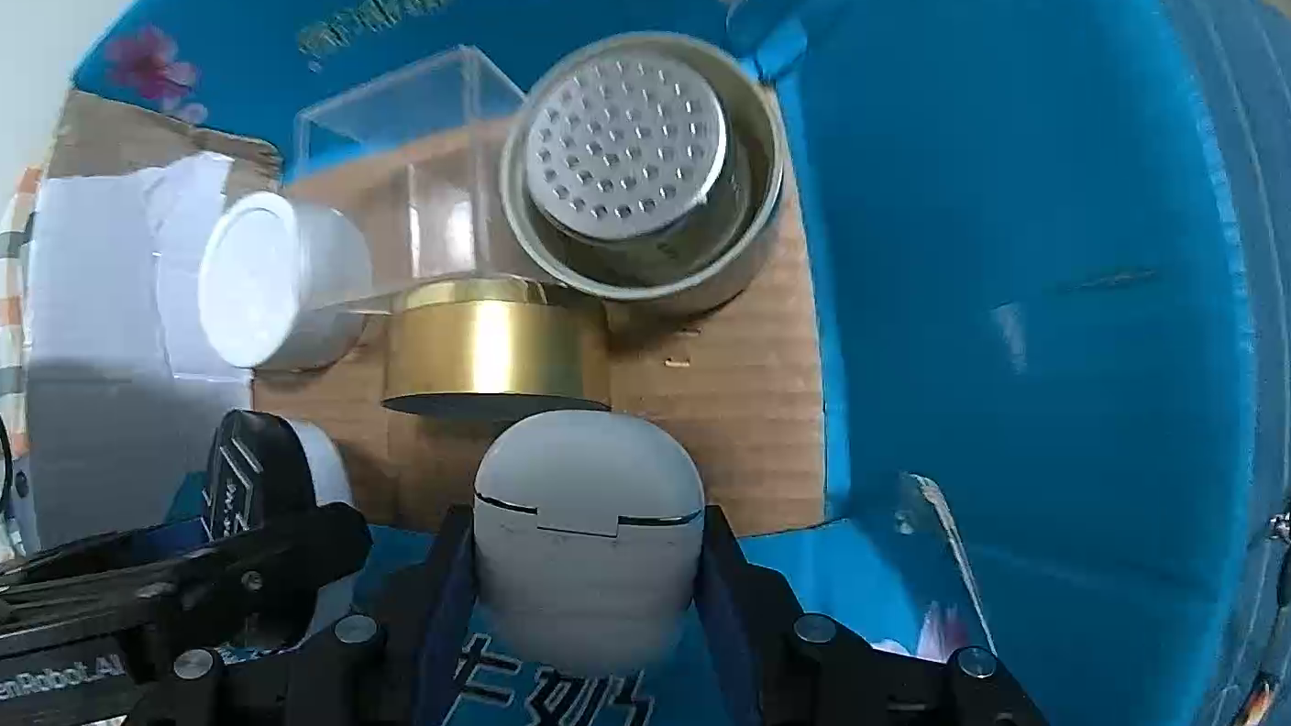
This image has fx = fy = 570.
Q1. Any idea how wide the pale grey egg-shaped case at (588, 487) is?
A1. 4.2 cm.

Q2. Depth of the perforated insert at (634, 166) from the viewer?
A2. 10.6 cm.

